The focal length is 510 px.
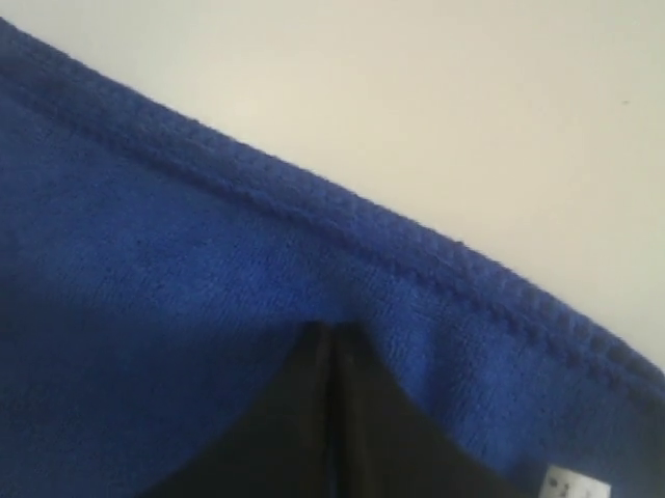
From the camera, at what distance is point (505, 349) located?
0.113 metres

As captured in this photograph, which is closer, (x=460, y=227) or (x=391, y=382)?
(x=391, y=382)

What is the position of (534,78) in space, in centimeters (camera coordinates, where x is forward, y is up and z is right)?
(12.2, 3.5, 4.8)

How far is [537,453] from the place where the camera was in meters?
0.110

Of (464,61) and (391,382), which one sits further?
(464,61)

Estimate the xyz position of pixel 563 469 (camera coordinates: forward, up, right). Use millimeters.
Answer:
(110, -51, 49)

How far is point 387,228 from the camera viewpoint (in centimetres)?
11.7

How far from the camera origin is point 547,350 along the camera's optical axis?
0.113 metres

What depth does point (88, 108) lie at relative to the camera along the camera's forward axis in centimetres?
12.1

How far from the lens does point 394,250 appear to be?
0.116 meters

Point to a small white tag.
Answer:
[574, 483]

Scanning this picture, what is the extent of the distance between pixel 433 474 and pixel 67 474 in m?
0.091

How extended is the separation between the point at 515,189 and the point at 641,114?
0.032 meters

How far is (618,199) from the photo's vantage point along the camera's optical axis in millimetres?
117

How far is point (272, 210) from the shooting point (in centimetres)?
11.8

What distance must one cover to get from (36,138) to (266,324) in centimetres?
7.0

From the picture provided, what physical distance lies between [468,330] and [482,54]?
66 mm
